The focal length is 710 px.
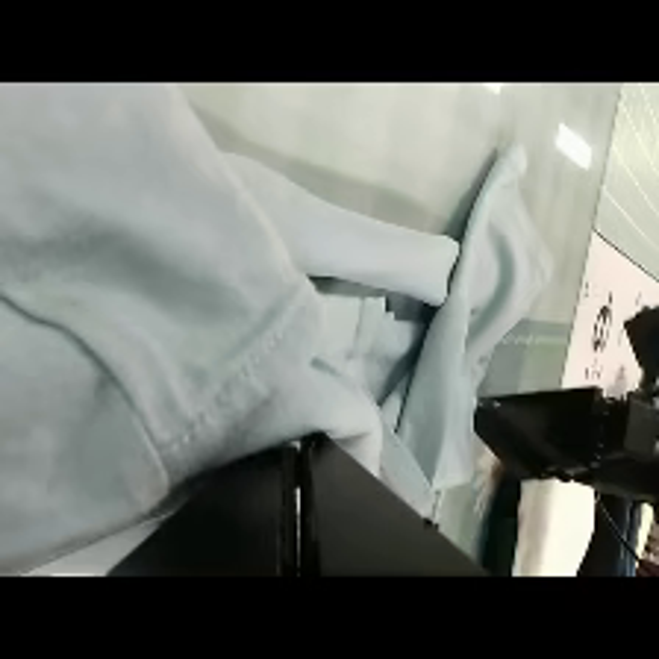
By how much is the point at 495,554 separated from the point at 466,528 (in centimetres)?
9.1

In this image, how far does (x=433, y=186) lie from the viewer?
0.421m

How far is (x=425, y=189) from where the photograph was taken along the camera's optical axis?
41.3 cm

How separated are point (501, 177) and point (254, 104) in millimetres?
249

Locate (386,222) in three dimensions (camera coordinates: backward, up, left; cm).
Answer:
(-38.4, 6.5, -4.3)

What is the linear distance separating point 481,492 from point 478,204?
0.922ft

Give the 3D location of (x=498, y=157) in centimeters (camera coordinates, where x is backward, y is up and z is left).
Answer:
(-49.2, 12.8, -13.3)

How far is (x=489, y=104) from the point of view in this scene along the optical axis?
464mm

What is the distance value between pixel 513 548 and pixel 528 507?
4.3 centimetres

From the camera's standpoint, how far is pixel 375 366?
39.0 cm

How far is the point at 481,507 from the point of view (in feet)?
2.082

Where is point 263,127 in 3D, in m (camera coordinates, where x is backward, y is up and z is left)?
(-0.286, 0.086, 0.018)

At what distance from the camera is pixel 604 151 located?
0.728 meters

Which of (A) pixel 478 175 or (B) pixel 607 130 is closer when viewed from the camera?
(A) pixel 478 175

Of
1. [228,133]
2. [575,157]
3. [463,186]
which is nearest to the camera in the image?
[228,133]

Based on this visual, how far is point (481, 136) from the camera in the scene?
0.462 m

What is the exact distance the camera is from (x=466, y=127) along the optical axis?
44.2 cm

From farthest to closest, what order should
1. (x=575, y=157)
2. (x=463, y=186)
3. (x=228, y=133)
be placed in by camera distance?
(x=575, y=157), (x=463, y=186), (x=228, y=133)

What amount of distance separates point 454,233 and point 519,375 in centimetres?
23.8

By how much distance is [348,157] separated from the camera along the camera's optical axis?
0.341m

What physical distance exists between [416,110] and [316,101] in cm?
9.5

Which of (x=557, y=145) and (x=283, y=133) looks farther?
(x=557, y=145)

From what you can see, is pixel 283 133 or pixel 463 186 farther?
pixel 463 186
